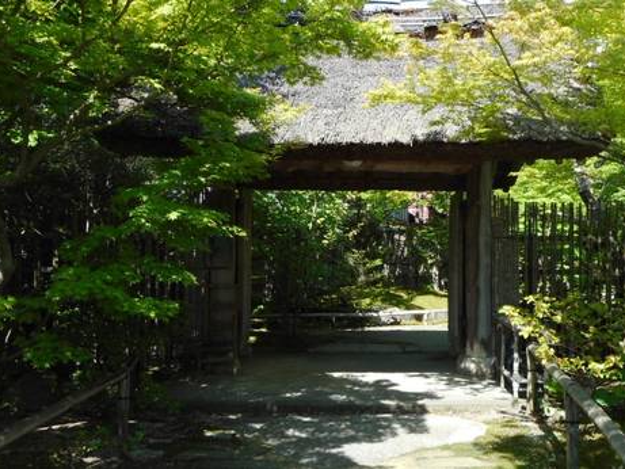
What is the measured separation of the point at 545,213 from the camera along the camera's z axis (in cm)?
870

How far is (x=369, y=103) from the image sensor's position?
7.01 m

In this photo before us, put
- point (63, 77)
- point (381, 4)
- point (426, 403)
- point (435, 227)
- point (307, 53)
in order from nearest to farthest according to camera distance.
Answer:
point (63, 77) → point (307, 53) → point (426, 403) → point (381, 4) → point (435, 227)

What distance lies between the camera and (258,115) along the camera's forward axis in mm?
6206

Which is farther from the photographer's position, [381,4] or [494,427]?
[381,4]

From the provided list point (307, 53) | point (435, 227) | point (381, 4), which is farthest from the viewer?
point (435, 227)

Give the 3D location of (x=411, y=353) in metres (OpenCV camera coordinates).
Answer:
(1.52, 1.82, 10.85)

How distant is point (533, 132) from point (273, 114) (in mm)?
2687

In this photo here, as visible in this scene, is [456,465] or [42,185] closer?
[456,465]

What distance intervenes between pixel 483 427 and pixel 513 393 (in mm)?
961

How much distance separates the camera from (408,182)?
34.0 feet

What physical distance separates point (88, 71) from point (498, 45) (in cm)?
324

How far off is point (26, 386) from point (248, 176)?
10.1 feet

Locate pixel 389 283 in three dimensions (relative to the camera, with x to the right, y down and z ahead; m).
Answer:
(2.11, 1.35, 19.33)

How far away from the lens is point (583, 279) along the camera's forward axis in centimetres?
892

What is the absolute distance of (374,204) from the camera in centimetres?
1939

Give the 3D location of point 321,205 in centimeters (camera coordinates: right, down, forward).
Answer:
(23, -68, 1658)

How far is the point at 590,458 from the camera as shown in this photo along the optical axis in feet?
18.2

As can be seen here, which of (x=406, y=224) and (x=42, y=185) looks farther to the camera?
(x=406, y=224)

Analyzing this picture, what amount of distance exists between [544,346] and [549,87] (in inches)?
91.3

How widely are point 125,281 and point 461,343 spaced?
5.64 m

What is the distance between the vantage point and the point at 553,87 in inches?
256

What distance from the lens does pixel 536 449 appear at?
5773 mm
